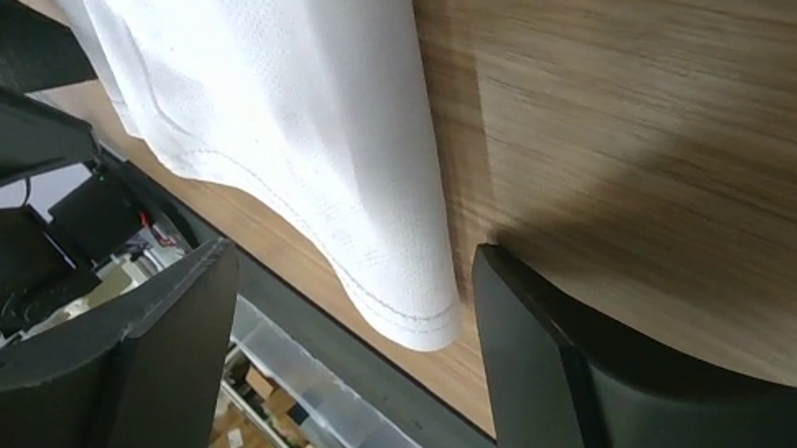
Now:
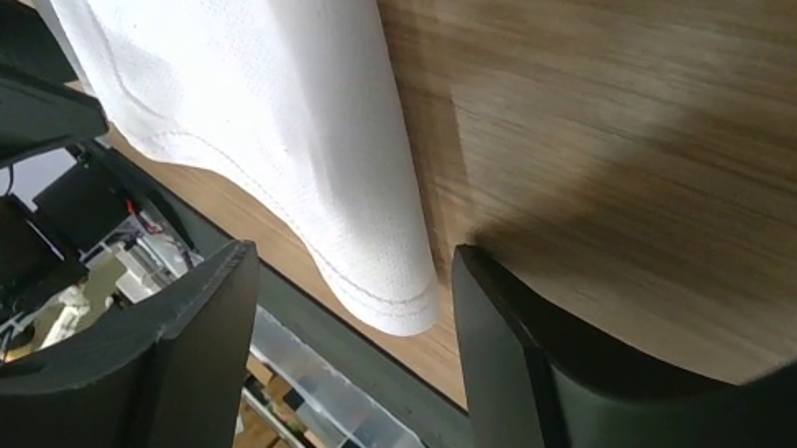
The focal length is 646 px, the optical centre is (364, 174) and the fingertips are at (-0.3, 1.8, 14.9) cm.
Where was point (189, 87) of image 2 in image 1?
[220, 107]
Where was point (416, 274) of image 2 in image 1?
[440, 293]
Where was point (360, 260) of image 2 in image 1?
[386, 278]
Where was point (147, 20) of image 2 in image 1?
[183, 42]
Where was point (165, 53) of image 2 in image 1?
[199, 74]
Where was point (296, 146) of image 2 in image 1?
[325, 165]
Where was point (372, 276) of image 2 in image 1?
[397, 293]
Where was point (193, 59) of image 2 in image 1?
[231, 84]
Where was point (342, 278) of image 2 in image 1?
[367, 294]
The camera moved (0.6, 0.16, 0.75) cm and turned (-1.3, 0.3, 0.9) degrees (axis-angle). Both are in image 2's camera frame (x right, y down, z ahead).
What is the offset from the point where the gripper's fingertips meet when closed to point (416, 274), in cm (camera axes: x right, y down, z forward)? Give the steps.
Match in image 1: (440, 293)
Lens distortion: small
Without the rotation = (440, 293) rotated by (1.3, -0.3, -0.9) degrees = (438, 277)
Shift in x = 438 - 416 = 22 px
Pixels from centre = 438 - 364 = 74 px
Depth = (focal length * move right - pixels from centre * move ahead) / shift = (646 * 0.6 - 74 * 0.75) / 22 = (387.6 - 55.5) / 22 = 332.1 / 22 = 15.1 cm
Right of the camera = (x - centre x) * depth / focal length = (416 - 364) * 15.1 / 646 = 1.2 cm
Down from the camera = (y - centre y) * depth / focal length = (274 - 174) * 15.1 / 646 = 2.3 cm
Offset = (right, down, depth) - fingertips = (1.2, 2.3, 15.1) - (-0.3, 1.8, 14.9) = (1.5, 0.5, 0.2) cm
Would the fingertips close on that exact spot? yes
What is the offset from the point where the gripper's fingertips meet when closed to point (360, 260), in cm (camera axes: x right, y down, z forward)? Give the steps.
Match in image 1: (386, 278)
Lens distortion: small
Without the rotation = (386, 278) rotated by (1.3, -0.3, -0.9) degrees = (384, 263)
Shift in x = 384 - 360 = 24 px
Pixels from centre = 384 - 364 = 20 px
Depth = (focal length * move right - pixels from centre * move ahead) / shift = (646 * 0.6 - 20 * 0.75) / 24 = (387.6 - 15) / 24 = 372.6 / 24 = 15.5 cm
Right of the camera = (x - centre x) * depth / focal length = (360 - 364) * 15.5 / 646 = -0.1 cm
Down from the camera = (y - centre y) * depth / focal length = (260 - 174) * 15.5 / 646 = 2.1 cm
Offset = (right, down, depth) - fingertips = (-0.1, 2.1, 15.5) - (-0.3, 1.8, 14.9) = (0.2, 0.3, 0.6) cm
Would the fingertips close on that exact spot? yes
